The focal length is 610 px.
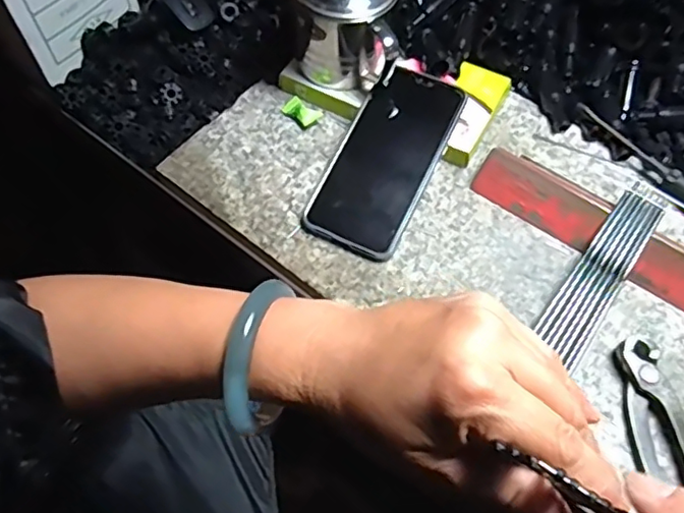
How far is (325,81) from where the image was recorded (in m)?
0.52

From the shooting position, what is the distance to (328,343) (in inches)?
9.65

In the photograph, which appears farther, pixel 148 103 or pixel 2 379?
pixel 148 103

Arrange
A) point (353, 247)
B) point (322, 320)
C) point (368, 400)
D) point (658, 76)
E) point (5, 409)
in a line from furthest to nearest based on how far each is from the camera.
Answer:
point (658, 76)
point (353, 247)
point (5, 409)
point (322, 320)
point (368, 400)

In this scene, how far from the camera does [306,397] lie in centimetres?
24.3

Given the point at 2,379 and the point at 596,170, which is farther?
the point at 596,170

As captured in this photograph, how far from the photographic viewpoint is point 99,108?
52.8 centimetres

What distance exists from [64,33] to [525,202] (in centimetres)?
41.4

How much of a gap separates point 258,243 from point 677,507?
347mm

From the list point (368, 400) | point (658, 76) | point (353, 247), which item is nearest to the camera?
point (368, 400)

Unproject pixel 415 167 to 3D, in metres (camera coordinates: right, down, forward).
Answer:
(0.057, -0.069, 0.468)

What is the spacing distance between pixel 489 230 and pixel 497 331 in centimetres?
27.1

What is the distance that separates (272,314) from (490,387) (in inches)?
4.11

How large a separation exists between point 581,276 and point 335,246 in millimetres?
177

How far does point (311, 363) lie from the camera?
245 millimetres

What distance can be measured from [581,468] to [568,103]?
0.39m

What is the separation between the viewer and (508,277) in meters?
0.45

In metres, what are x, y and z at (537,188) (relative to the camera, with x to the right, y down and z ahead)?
(0.150, -0.052, 0.470)

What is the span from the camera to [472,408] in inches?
7.73

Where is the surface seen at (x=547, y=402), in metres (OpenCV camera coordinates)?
(0.071, 0.050, 0.212)

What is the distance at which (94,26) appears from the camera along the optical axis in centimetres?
54.0

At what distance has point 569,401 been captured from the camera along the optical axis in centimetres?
21.7

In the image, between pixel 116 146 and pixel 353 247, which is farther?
pixel 116 146
